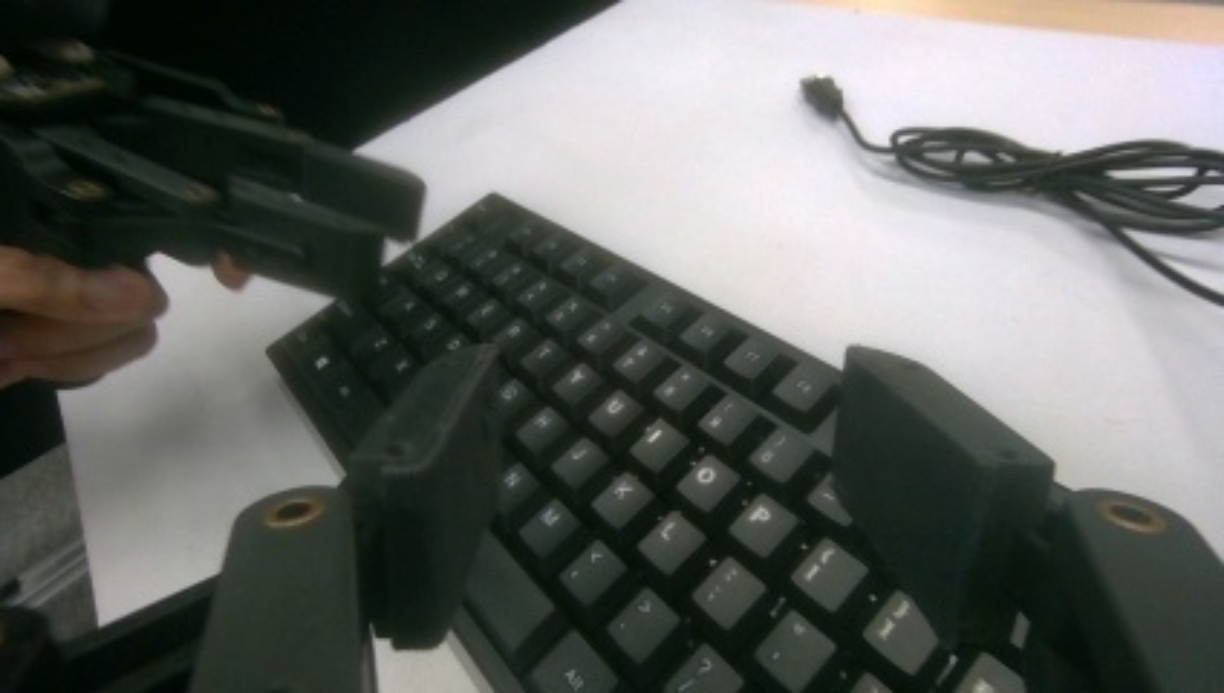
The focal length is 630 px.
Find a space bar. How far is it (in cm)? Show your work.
Location: (512, 607)
Opposite edges: (480, 623), (531, 581)
Size in pixels = √((531 − 480)² + (623 − 581)²) = 66 px
Real size ≈ 1.6 cm
Distance from the camera = focal length × real size / size in pixels = 630 × 1.6 / 66 = 15.3 cm
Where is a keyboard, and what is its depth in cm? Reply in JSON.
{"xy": [676, 573], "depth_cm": 15.4}
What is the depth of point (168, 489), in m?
0.243
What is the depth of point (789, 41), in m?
0.399
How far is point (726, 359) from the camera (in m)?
0.195
